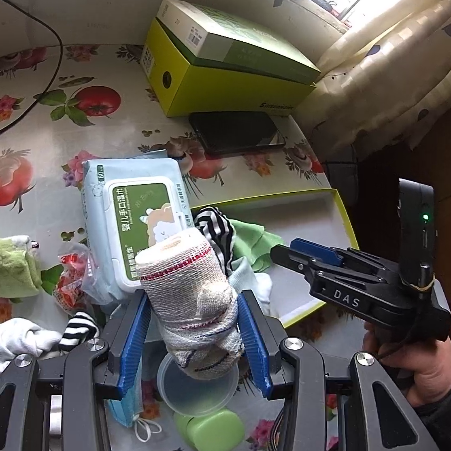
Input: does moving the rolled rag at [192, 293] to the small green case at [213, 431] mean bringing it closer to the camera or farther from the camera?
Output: farther
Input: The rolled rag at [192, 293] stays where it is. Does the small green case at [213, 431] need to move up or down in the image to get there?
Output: up
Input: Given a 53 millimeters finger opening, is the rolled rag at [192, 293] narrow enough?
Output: yes
